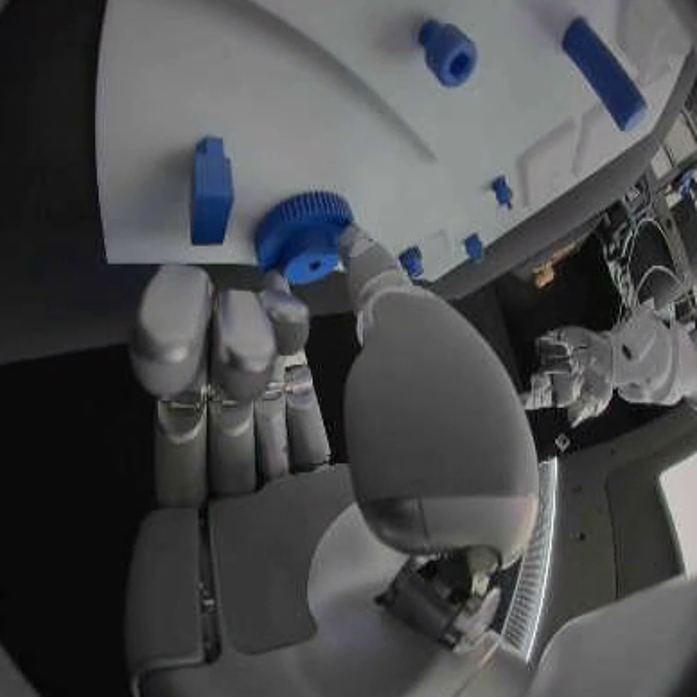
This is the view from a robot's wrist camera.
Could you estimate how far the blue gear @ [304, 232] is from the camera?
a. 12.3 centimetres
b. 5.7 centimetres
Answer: a
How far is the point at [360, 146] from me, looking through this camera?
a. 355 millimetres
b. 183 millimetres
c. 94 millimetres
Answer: c
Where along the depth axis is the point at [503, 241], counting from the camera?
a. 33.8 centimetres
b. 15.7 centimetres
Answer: a
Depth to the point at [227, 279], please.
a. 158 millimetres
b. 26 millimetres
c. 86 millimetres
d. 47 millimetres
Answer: a
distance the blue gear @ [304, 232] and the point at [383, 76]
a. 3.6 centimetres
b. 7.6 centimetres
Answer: b
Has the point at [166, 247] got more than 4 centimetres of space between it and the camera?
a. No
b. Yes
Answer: b
